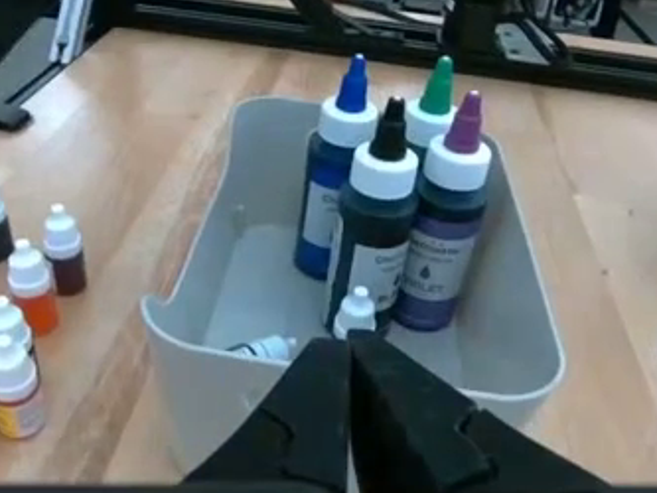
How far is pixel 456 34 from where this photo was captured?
2.069 feet

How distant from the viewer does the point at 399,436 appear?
74 mm

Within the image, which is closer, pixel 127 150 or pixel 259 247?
pixel 259 247

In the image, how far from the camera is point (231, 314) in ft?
1.05

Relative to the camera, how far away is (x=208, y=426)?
0.21m

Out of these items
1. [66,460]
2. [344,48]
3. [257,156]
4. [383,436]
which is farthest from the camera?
[344,48]

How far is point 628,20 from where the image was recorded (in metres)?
2.10

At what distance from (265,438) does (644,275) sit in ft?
1.25

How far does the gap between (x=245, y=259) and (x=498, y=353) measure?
0.486ft

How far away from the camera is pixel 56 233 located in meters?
0.30

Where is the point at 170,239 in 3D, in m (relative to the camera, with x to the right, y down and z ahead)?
(-0.092, -0.004, 0.366)

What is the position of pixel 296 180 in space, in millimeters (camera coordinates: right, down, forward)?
(-19, -38, 365)

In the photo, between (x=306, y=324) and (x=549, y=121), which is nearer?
(x=306, y=324)

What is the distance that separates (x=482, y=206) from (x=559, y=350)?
95 millimetres

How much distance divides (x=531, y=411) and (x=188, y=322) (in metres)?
0.14

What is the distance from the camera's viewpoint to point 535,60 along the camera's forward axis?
628 mm

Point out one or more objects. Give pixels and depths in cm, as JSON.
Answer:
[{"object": "grey tray", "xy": [515, 359], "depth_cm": 24.3}]

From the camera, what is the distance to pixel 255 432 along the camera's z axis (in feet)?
0.23
